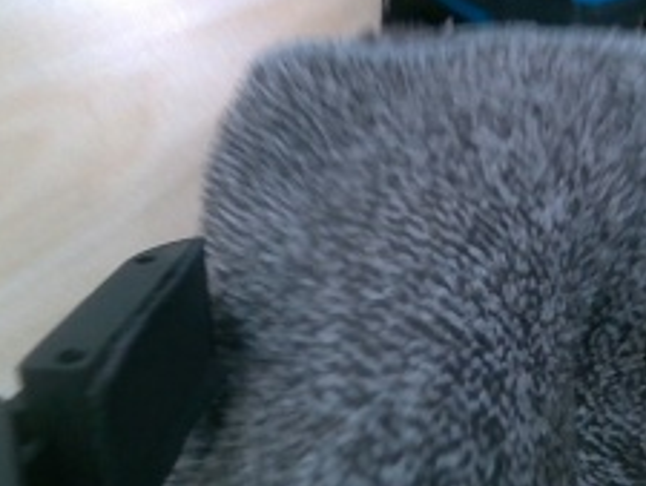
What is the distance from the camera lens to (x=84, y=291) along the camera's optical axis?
5.12 inches

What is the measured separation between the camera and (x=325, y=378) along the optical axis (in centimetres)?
8.8

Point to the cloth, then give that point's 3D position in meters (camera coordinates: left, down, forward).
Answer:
(452, 323), at (-0.018, 0.011, 0.087)

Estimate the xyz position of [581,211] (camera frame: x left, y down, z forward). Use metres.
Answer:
(-0.040, -0.005, 0.094)

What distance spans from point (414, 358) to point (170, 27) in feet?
0.41

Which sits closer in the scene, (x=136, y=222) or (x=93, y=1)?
(x=136, y=222)

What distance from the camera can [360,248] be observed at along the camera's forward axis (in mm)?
97

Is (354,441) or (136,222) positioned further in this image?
(136,222)

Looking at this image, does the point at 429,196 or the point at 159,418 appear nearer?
the point at 159,418

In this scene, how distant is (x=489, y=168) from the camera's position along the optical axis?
9.7cm

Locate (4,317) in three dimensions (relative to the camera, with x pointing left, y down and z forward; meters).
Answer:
(0.062, 0.015, 0.127)

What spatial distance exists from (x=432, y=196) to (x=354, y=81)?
27 mm

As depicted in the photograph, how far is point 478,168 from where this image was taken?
3.84 inches

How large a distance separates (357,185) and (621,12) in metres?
0.07

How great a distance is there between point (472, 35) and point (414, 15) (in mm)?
35

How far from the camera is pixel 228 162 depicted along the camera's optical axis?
0.363 feet

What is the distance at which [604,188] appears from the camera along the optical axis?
0.10m

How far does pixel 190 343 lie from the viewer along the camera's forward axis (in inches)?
3.46
